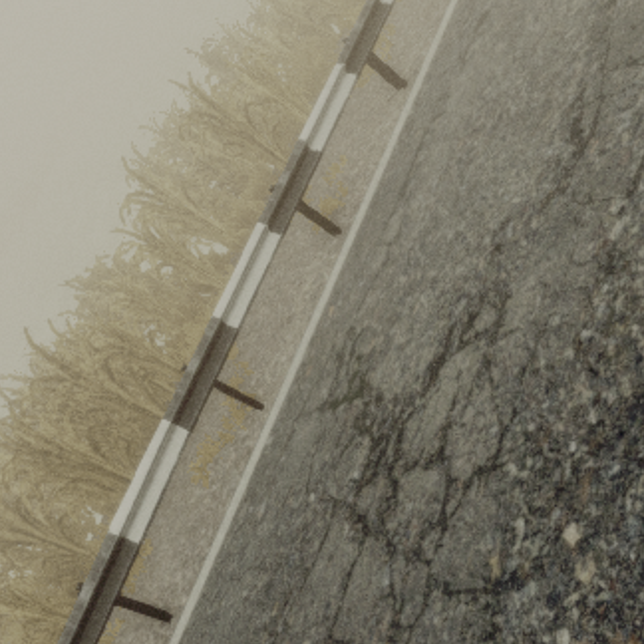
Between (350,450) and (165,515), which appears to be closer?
(350,450)

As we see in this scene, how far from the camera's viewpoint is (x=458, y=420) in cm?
398

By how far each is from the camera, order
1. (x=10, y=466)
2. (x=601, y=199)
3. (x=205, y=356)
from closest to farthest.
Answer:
(x=601, y=199), (x=205, y=356), (x=10, y=466)

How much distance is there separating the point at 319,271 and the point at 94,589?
3611 millimetres

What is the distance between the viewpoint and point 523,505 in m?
3.38

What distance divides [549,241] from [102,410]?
16.9ft

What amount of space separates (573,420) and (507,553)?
2.42 ft

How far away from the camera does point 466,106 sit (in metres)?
5.70

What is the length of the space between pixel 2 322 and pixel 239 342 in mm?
28946

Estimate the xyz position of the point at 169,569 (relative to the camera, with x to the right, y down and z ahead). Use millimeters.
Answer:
(-1497, 2367, 6227)

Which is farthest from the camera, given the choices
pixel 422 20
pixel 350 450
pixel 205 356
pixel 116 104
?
pixel 116 104

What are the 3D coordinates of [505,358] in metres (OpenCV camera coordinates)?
(1.07, 0.20, 3.92)

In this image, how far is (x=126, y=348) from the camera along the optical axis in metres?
7.17

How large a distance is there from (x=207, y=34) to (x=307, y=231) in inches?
856

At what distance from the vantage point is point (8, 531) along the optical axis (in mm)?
7152

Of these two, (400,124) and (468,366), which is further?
(400,124)

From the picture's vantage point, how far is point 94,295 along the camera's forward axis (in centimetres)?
1036

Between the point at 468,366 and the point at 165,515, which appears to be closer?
the point at 468,366

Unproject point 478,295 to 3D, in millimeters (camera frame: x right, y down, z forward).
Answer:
(1021, -197, 4376)

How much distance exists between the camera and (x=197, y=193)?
999 centimetres

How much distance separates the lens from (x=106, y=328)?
23.2ft

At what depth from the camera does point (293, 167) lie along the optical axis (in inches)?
243

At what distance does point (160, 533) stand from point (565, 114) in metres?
5.46
